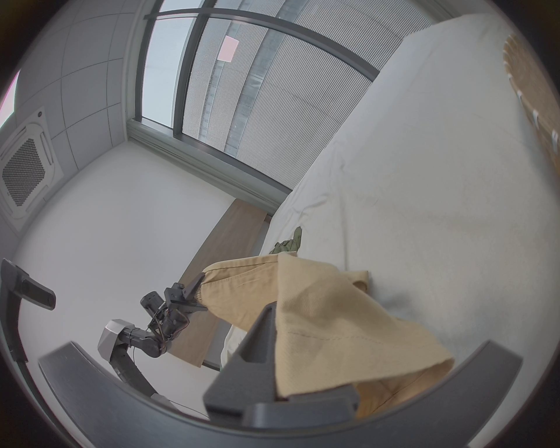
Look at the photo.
Operator: Camera distance of the point at x=194, y=170? Roughly is fine.
Robot: Approximately 160 cm.
Operator: Relative to the camera, is the point at x=173, y=232 nearer than the point at x=222, y=293?
Robot: No.
Operator: At what distance from the camera does the point at x=195, y=269 appear? Roughly is fine.
Robot: Maybe 107 cm.
